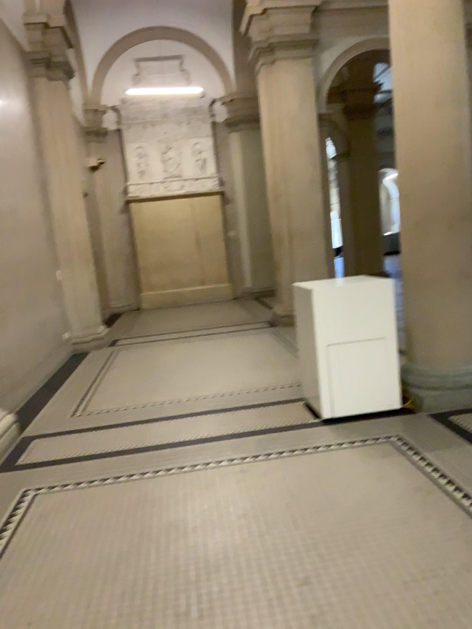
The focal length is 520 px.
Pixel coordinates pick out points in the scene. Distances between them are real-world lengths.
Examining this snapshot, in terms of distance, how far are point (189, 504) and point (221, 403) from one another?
168 centimetres

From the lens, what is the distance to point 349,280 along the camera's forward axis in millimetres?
3824

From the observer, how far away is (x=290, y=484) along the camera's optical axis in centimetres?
296

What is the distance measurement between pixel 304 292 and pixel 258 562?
203cm

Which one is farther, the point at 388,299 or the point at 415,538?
the point at 388,299

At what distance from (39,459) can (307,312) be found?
2177 millimetres

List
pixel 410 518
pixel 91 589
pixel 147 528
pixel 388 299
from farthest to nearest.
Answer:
pixel 388 299
pixel 147 528
pixel 410 518
pixel 91 589

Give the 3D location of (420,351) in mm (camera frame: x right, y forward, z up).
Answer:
(1408, 4012, -297)

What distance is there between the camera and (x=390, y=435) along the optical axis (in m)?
3.49

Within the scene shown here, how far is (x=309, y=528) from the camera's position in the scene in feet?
8.16

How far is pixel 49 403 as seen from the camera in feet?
16.2

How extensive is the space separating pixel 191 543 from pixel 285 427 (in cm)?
150

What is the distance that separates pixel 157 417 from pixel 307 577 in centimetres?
237

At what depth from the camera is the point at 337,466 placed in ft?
10.2

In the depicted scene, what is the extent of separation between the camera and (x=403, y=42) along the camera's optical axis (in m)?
3.72

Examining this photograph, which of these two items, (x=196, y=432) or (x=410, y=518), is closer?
(x=410, y=518)

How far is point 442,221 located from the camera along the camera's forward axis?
12.5 ft

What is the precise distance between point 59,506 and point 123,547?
68 cm

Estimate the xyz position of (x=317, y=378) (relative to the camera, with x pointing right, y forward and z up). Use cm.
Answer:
(59, 385, -48)

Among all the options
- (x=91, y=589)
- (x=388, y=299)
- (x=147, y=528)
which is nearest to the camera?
(x=91, y=589)

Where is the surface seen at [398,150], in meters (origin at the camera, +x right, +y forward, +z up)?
(1.19, 3.86, 1.20)

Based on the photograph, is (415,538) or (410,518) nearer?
(415,538)

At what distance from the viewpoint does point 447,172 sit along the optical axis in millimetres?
3756
